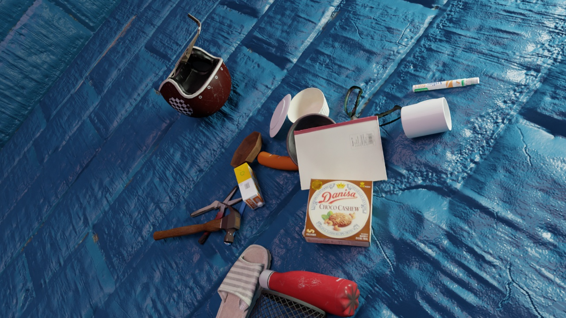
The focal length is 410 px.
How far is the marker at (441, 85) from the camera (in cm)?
95.0
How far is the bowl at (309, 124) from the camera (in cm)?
103.3
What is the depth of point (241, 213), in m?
1.120
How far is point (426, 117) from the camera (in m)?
0.881
